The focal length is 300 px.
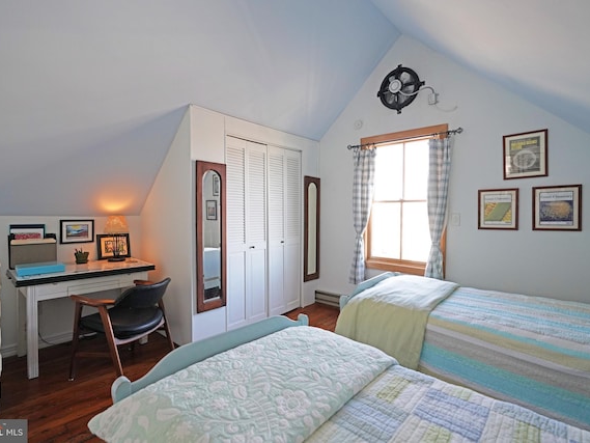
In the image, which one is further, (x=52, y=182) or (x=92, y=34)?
(x=52, y=182)

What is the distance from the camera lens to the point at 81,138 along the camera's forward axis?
7.88ft

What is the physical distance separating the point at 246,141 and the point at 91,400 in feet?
8.47

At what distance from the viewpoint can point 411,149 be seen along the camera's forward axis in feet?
11.8

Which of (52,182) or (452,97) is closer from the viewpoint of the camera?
(52,182)

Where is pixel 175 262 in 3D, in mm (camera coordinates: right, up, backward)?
(-1174, -408, -2962)

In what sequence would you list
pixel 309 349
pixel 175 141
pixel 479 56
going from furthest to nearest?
pixel 175 141, pixel 479 56, pixel 309 349

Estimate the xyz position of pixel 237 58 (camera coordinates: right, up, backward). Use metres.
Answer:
(-0.48, 1.37, -2.56)

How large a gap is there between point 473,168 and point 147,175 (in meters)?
3.33

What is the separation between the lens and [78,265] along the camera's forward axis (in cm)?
295

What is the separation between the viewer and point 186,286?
112 inches

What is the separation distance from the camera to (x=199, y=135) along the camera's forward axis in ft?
9.14

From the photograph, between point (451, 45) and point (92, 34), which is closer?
point (92, 34)

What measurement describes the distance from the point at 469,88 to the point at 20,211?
176 inches

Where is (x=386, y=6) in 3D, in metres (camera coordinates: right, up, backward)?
(0.85, 2.01, -2.87)

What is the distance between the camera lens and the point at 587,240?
8.77ft

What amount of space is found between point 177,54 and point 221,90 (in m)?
0.53

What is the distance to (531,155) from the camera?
2.85m

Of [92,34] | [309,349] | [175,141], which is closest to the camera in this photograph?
[309,349]

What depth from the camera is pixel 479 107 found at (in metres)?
3.08

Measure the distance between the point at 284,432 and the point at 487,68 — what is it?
10.1 ft

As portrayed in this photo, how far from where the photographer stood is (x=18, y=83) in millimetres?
1874

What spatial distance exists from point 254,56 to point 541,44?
198cm
